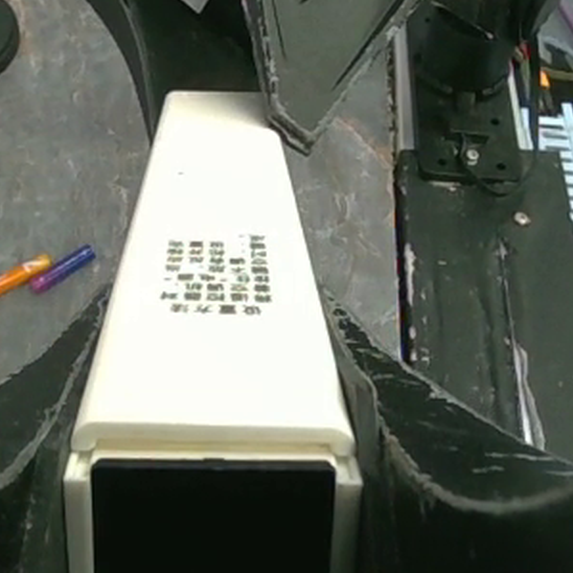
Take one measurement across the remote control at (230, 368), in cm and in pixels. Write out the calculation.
Actual size ≈ 2.7 cm
Edge pixels: (91, 368), (336, 368)
Size in pixels = 336 − 91 = 245 px
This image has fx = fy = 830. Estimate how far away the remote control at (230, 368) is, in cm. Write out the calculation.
Depth = focal length × actual size ÷ size in pixels = 830 × 2.7 ÷ 245 = 9.1 cm
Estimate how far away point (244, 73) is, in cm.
27.4
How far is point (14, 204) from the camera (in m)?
0.544
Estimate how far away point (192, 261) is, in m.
0.119
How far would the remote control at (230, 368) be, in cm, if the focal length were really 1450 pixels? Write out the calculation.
Depth = focal length × actual size ÷ size in pixels = 1450 × 2.7 ÷ 245 = 16.0 cm
